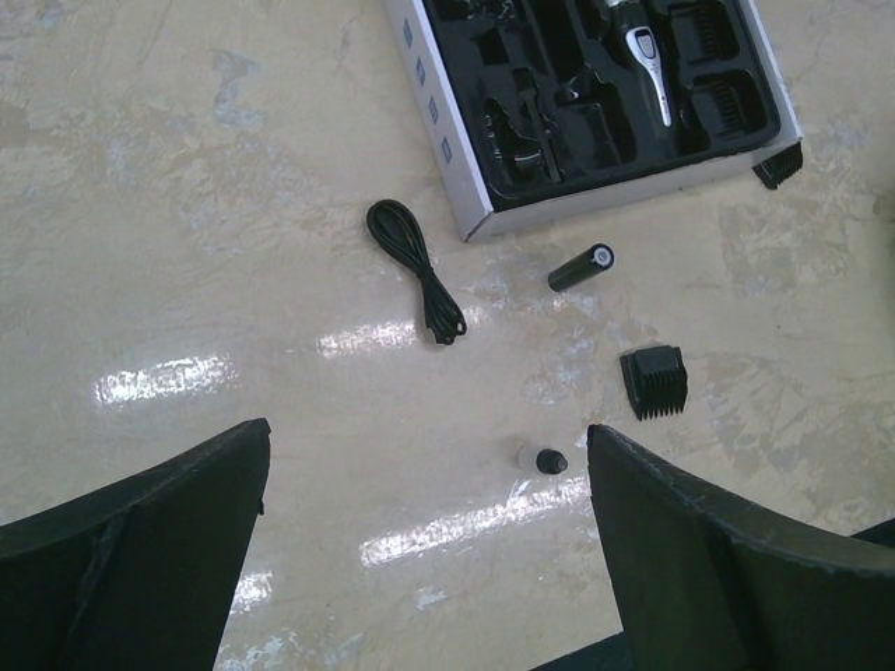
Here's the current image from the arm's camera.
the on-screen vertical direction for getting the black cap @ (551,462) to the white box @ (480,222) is up
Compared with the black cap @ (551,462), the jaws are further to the left in the image.
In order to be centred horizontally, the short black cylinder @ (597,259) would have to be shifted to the left.
